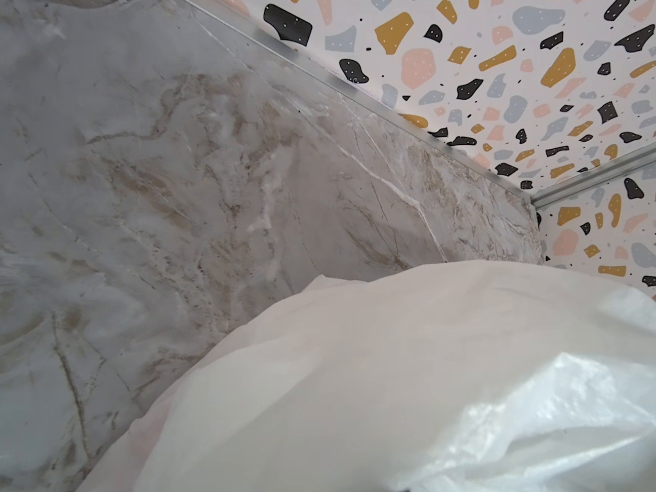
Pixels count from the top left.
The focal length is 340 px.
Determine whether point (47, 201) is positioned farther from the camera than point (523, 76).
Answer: No.
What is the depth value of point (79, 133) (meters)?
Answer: 0.289 m.
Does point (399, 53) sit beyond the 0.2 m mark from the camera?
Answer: Yes.
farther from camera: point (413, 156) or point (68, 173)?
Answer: Point (413, 156).
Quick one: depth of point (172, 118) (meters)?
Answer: 0.329 m.
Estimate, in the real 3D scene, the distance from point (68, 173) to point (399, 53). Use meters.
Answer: 0.386 m.
